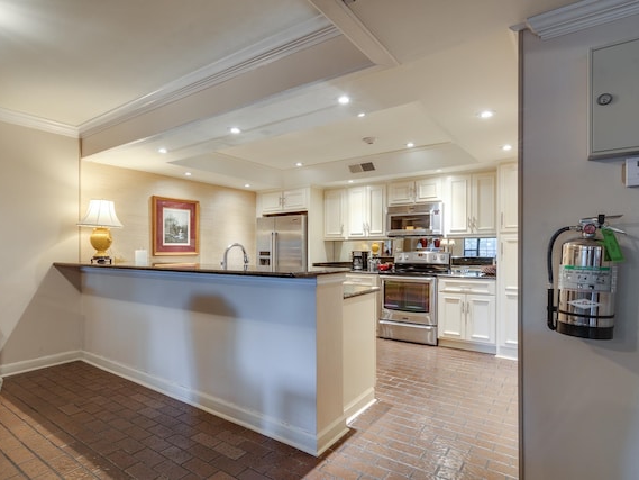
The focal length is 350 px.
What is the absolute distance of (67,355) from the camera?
3.72 m

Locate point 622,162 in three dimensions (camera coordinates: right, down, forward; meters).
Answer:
(1.20, -0.31, 1.44)

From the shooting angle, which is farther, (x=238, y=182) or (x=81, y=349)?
(x=238, y=182)

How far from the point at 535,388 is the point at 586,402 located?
18cm

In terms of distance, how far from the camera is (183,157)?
3913 millimetres

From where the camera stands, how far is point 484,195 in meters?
4.52

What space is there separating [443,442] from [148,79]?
11.1ft

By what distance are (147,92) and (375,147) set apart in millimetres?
2674

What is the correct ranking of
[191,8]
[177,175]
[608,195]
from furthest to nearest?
[177,175]
[191,8]
[608,195]

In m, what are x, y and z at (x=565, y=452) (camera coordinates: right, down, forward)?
(1.04, 0.90, 1.53)

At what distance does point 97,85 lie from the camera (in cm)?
288

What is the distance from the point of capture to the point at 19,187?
3.39m

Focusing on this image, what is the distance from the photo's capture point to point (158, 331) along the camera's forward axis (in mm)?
2920

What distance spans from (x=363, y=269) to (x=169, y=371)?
3.41 m

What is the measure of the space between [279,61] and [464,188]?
3.19m

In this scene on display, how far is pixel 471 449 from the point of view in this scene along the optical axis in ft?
7.04

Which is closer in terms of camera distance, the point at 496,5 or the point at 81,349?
the point at 496,5

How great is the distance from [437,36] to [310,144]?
2.73m

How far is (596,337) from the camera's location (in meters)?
1.40

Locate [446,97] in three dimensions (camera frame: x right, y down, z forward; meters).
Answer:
(0.86, -0.97, 2.43)

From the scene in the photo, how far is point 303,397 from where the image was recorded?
211 centimetres

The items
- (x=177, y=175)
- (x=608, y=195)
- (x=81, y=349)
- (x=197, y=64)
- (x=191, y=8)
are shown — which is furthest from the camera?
(x=177, y=175)

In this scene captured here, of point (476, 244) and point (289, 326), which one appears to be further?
point (476, 244)
